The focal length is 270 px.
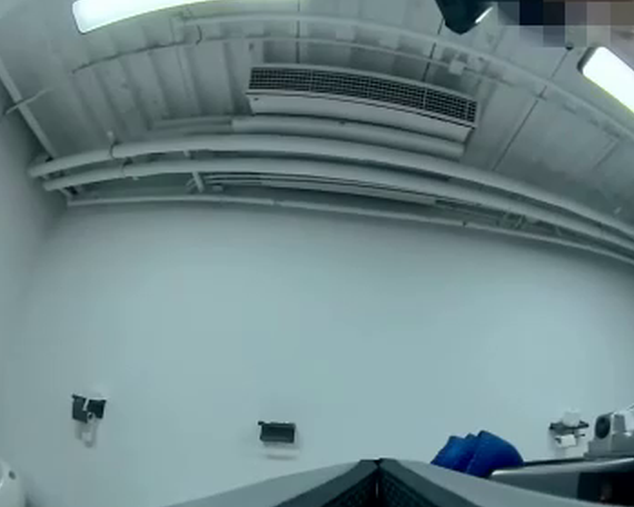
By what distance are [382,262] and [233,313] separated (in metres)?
0.962

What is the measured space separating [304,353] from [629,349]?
2640mm

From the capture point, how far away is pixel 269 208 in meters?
2.034

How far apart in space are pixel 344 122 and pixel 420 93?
1.465ft

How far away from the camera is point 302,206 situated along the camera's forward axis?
6.264 ft

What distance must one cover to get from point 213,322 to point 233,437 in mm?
644

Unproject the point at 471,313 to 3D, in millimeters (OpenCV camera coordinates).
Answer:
(966, 347, 1517)

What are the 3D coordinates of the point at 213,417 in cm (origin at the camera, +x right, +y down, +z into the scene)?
(-57.0, 79.9, 124.3)

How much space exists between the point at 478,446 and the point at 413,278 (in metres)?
1.627

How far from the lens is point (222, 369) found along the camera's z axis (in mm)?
1389

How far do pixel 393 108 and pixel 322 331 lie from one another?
1.279 meters

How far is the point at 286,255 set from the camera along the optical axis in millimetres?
1795

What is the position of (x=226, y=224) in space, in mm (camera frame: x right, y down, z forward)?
(-625, -210, 1964)

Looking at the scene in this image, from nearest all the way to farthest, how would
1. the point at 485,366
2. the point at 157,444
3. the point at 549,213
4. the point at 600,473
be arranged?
the point at 600,473
the point at 157,444
the point at 485,366
the point at 549,213

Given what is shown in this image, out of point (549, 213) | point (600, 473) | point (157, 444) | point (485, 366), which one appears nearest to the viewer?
point (600, 473)

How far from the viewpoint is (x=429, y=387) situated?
126.5cm

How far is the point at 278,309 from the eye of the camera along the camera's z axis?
1.578m

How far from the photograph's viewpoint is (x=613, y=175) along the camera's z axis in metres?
1.452

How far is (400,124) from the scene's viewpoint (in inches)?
60.82

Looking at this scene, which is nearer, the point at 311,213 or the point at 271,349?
the point at 271,349

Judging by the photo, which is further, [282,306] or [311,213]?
[311,213]

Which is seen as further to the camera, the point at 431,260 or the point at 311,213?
the point at 311,213

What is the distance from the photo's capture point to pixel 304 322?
1.527 metres
